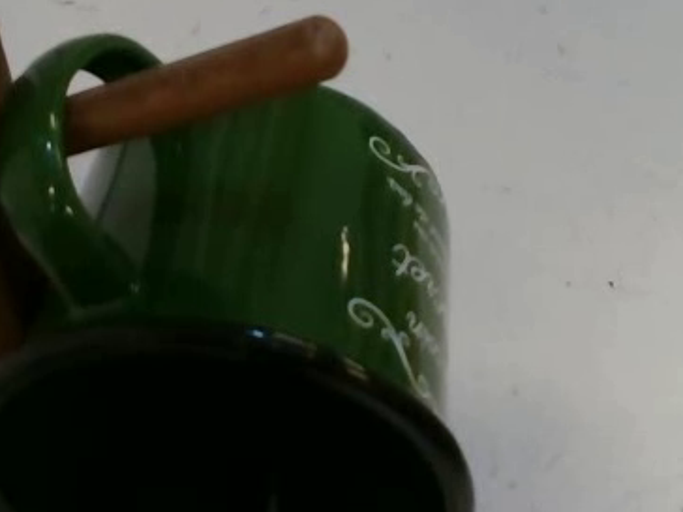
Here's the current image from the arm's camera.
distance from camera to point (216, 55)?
approximately 16.8 cm
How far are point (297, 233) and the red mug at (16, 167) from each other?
I'd need a view that shows the red mug, and this one doesn't.
